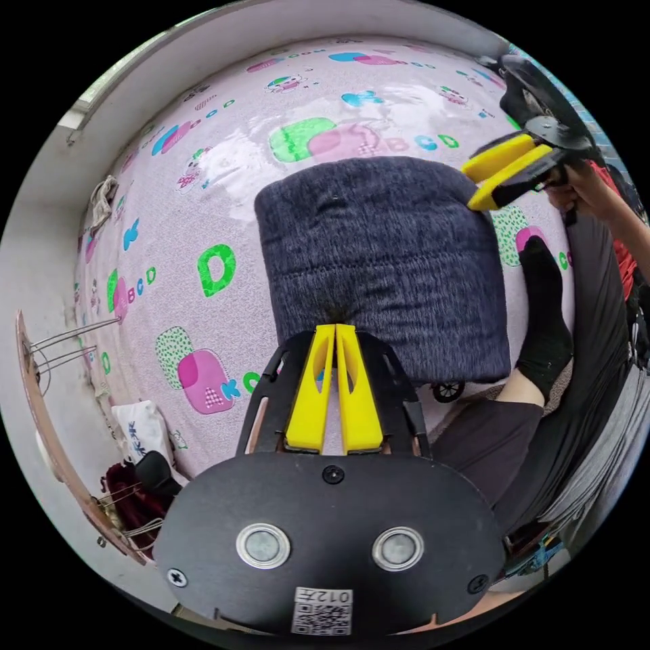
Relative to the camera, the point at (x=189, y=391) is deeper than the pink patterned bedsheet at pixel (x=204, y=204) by 4.6 centimeters.
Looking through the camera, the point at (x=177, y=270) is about 31.2 centimeters away.
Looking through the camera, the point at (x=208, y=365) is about 32.1 centimeters away.
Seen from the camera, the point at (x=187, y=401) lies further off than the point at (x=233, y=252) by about 5.1 centimeters.
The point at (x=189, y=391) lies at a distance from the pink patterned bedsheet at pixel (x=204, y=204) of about 39.4 centimeters.
